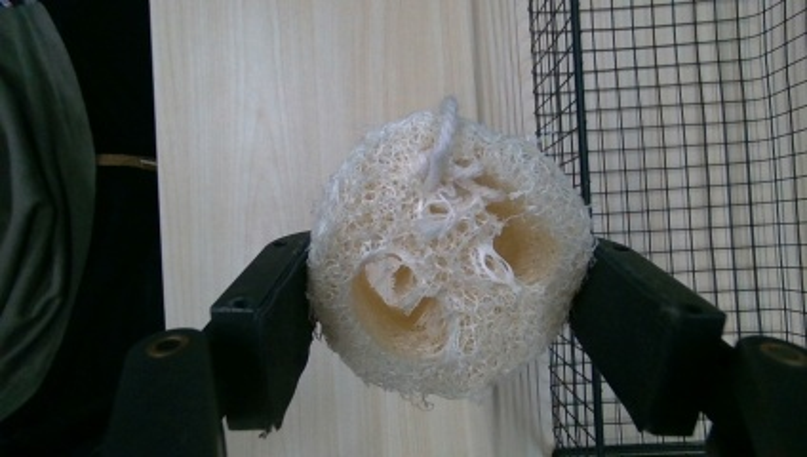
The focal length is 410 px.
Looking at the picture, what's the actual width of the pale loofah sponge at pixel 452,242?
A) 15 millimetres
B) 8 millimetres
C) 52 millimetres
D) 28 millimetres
C) 52 millimetres
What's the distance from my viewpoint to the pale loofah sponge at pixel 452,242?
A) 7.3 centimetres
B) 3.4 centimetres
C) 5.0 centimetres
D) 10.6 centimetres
A) 7.3 centimetres
